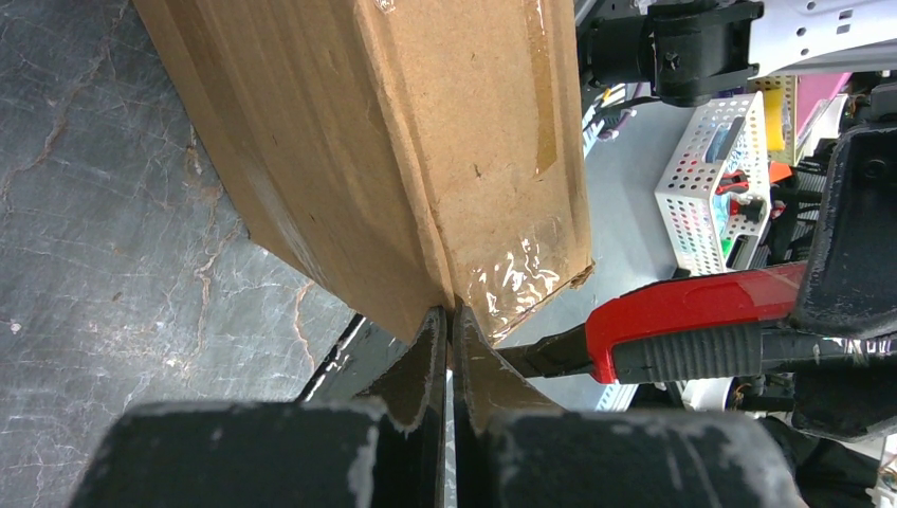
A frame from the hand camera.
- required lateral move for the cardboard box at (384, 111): left
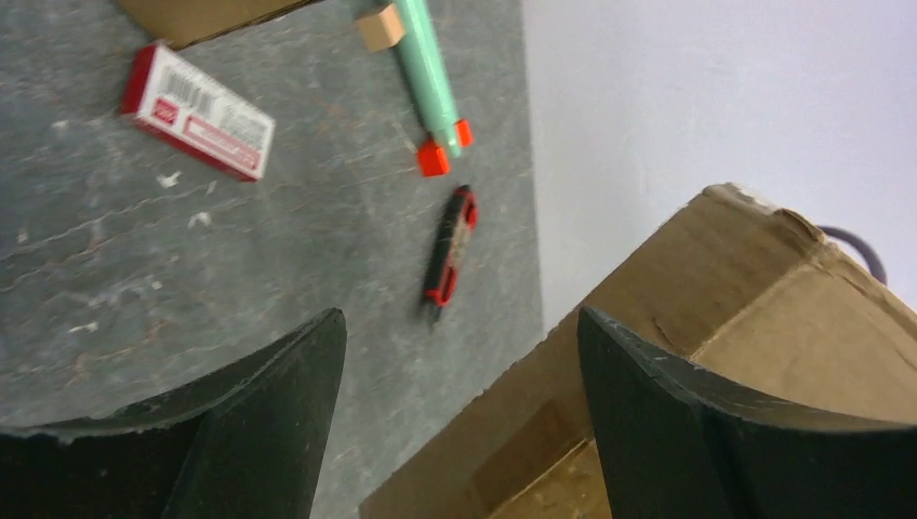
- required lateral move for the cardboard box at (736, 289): right
